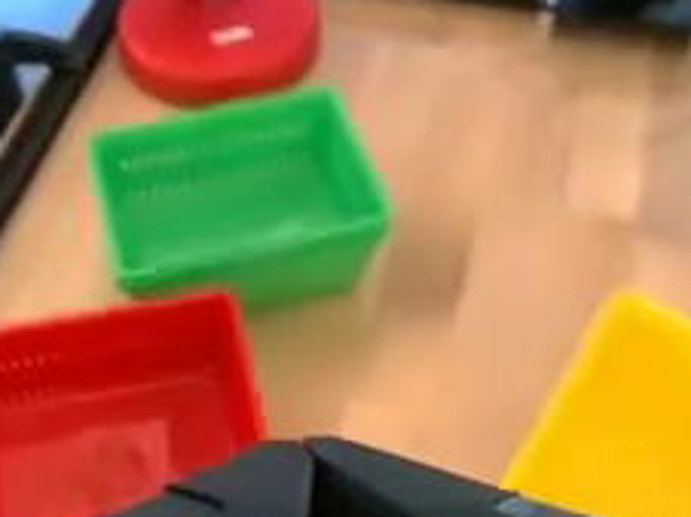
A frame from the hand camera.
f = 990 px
the green basket at (243, 194) width (real):
6 inches
the red basket at (99, 402) z-depth:
22 inches
the green basket at (243, 194) camera range:
25 inches
